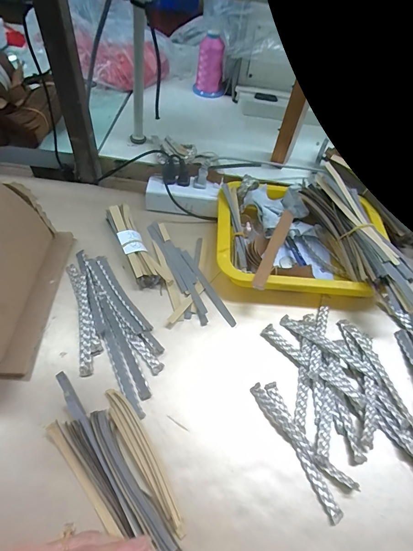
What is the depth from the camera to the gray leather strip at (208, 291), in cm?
44.1
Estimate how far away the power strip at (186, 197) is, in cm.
50.9
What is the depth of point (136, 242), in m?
0.440
